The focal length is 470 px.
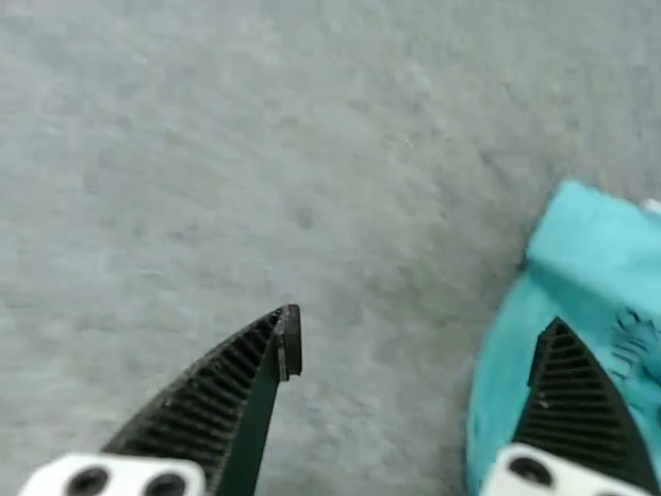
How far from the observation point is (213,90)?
213mm

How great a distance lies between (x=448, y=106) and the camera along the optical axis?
228mm

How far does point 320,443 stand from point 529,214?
14.7 centimetres

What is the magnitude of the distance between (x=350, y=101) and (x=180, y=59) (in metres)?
0.079

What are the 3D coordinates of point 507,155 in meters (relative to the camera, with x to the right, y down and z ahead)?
(0.092, -0.043, 0.231)

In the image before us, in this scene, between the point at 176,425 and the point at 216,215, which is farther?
the point at 216,215

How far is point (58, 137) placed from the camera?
0.203 meters

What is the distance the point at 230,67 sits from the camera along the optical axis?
0.704 ft

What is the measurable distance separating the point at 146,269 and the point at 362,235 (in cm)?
9.8

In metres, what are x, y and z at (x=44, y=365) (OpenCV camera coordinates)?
(-0.116, 0.051, 0.199)

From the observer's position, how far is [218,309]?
20.9cm

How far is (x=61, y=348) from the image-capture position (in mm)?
200

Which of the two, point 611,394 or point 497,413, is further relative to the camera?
point 497,413

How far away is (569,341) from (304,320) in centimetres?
12.3

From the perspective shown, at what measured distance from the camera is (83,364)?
0.659 feet

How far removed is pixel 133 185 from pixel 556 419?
182 mm

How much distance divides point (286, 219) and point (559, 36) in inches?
6.55

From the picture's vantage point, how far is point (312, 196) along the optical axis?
0.712ft

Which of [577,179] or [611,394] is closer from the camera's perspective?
[611,394]

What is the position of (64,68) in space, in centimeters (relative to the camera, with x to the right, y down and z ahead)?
(-11.1, -7.6, 20.5)

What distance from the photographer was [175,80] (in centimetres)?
21.1
